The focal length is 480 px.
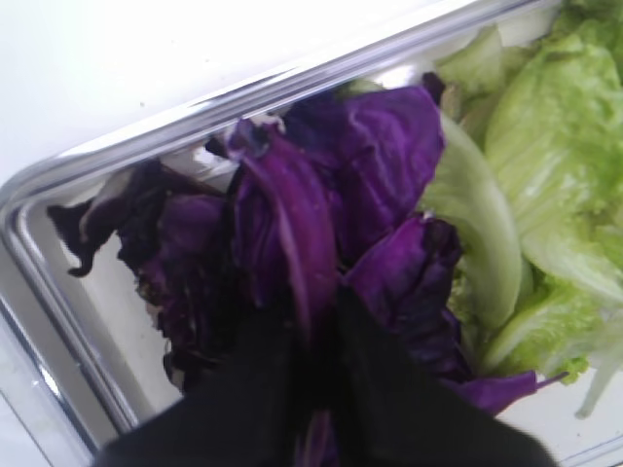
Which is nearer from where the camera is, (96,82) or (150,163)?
(150,163)

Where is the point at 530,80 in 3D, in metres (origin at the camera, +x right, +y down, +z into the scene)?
(0.052, -0.031, 0.115)

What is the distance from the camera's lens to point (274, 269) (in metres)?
0.13

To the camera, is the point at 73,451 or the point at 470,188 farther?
the point at 73,451

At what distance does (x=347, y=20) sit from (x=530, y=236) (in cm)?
8.4

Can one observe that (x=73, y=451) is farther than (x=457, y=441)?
Yes

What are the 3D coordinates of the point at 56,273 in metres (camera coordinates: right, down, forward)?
(-0.082, 0.020, 0.155)

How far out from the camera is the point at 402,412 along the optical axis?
6.5 centimetres

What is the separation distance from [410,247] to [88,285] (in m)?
0.11

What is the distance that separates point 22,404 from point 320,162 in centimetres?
13.8

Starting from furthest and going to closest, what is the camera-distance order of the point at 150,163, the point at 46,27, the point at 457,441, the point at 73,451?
the point at 73,451 > the point at 46,27 > the point at 150,163 > the point at 457,441

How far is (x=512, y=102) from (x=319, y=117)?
0.05 meters

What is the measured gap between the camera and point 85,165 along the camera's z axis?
0.404ft

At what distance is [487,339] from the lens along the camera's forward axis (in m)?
0.15

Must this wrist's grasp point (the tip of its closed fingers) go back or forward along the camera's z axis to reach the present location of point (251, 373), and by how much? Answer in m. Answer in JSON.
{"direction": "back", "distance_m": 0.043}

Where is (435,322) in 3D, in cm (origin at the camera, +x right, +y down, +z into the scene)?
(3.7, 3.4, 14.5)

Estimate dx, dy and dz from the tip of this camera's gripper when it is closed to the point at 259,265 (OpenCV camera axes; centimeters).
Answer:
(-1.6, -1.3, 1.3)

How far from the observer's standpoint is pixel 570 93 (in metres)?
0.11

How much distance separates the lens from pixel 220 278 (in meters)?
0.13

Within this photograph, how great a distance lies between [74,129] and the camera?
0.480ft

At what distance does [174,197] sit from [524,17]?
0.12 metres

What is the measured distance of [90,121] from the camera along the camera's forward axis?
0.15m

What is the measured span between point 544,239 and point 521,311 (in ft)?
0.08

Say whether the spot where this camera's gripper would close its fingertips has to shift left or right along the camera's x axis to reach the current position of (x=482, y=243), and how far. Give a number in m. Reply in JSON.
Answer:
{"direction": "right", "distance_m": 0.047}

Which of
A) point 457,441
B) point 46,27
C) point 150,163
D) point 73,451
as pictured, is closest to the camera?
point 457,441

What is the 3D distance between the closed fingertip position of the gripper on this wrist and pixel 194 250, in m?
0.04

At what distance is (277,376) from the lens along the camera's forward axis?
0.08 m
